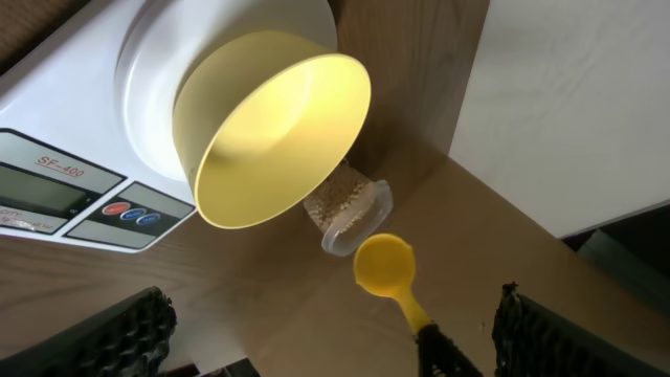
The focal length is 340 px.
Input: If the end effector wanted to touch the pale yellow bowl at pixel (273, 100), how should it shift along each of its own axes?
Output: left: 4.0 centimeters; up: 2.8 centimeters; forward: 14.7 centimeters
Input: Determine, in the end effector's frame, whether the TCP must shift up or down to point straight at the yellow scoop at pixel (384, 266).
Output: down
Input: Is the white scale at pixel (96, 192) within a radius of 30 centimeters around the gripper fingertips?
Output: yes
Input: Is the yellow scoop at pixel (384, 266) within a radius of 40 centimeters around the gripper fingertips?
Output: yes
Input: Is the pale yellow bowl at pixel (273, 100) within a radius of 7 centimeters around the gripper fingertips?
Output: no
